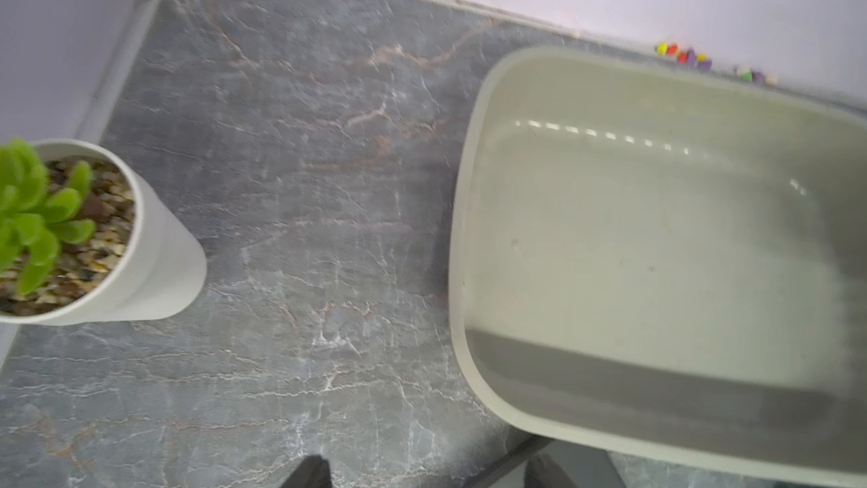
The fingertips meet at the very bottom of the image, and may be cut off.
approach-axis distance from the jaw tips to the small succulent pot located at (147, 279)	10.5 cm
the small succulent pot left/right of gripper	Left
